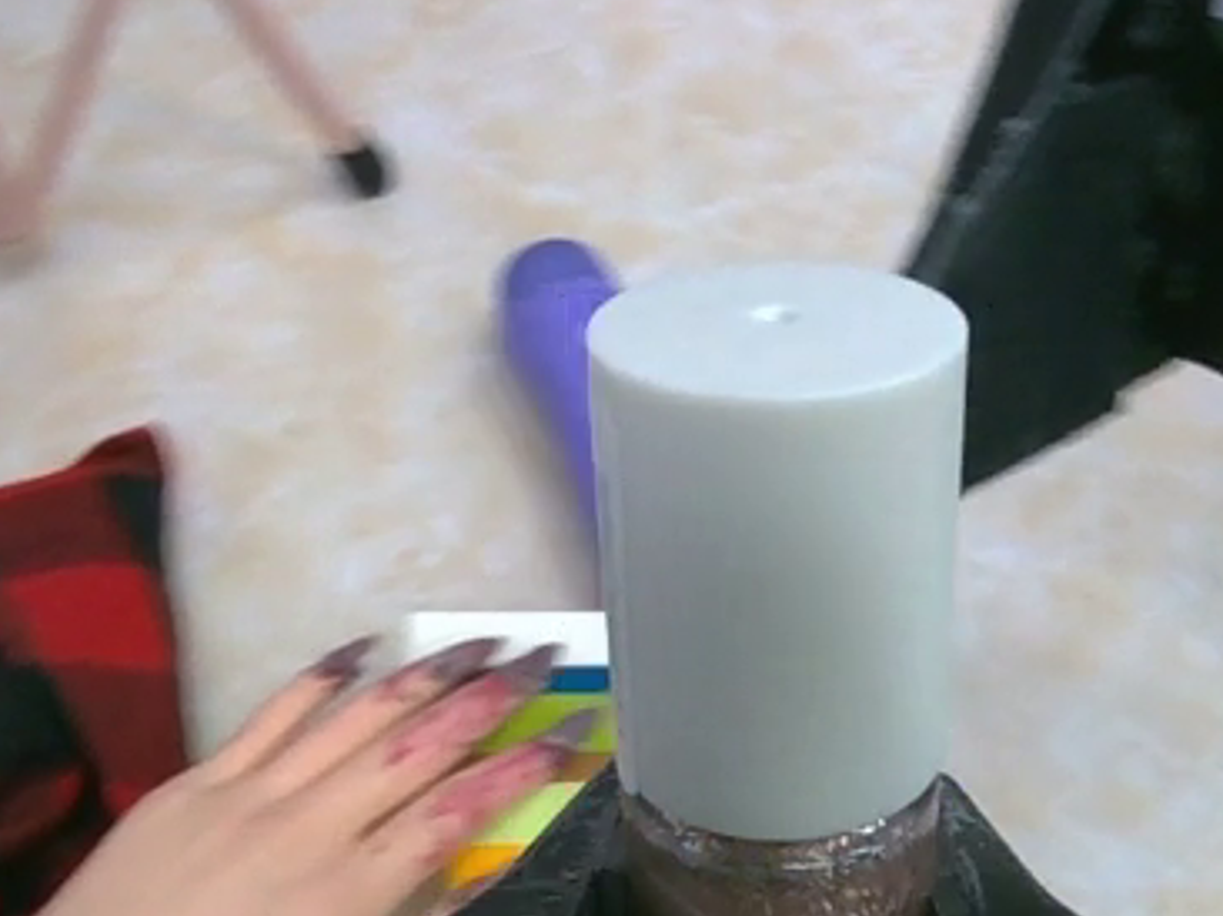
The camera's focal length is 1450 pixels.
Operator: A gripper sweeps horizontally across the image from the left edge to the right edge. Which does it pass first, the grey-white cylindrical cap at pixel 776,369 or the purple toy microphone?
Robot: the purple toy microphone
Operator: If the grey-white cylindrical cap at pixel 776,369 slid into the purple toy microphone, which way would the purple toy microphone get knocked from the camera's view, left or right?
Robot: left
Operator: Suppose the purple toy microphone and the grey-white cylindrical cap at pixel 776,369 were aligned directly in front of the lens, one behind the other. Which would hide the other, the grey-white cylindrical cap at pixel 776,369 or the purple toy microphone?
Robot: the grey-white cylindrical cap
